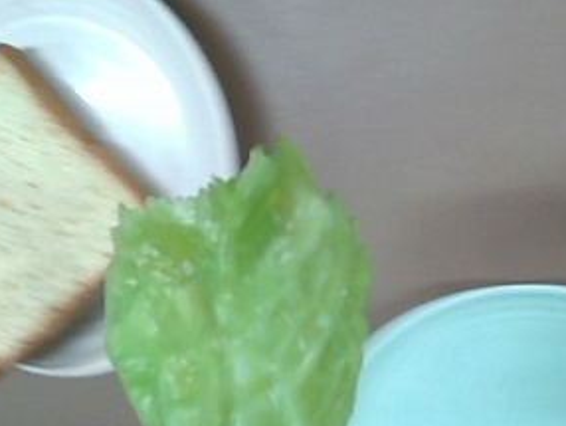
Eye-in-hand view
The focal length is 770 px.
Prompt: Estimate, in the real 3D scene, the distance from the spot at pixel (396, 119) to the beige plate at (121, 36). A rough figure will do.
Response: My estimate is 131 millimetres.

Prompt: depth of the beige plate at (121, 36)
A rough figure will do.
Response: 358 millimetres or so.

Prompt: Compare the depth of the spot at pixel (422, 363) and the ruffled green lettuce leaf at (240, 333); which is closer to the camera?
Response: The ruffled green lettuce leaf at (240, 333) is nearer the lens.

